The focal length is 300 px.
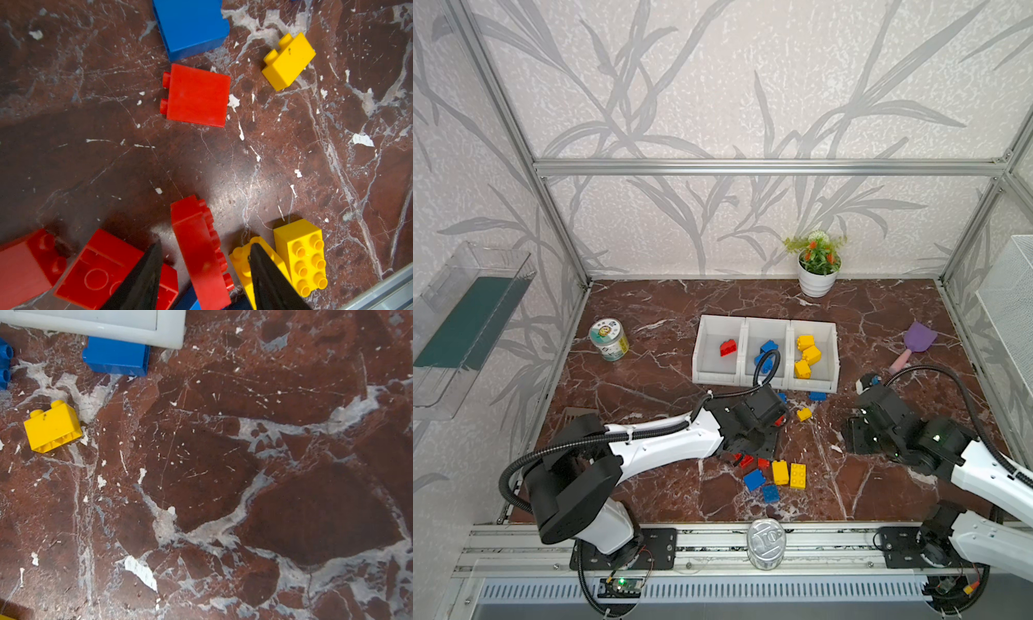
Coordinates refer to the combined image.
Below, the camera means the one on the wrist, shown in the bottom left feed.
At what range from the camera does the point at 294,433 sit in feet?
0.662

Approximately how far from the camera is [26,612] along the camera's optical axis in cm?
18.6

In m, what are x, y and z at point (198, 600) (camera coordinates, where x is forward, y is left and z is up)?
(0.191, 0.006, -0.079)

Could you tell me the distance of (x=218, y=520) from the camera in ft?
0.642

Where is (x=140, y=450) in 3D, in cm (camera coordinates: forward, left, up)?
(19.7, 4.6, 0.9)

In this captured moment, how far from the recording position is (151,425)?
0.653ft

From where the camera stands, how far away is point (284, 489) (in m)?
0.199

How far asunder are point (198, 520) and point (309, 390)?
0.103 metres

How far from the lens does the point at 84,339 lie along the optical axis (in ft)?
0.665

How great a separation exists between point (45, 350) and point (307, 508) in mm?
204

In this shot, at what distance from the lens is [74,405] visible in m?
0.198

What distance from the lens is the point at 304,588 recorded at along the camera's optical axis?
194 millimetres

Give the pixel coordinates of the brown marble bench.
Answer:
(336, 497)

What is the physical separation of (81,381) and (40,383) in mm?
31

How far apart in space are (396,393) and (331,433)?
43mm
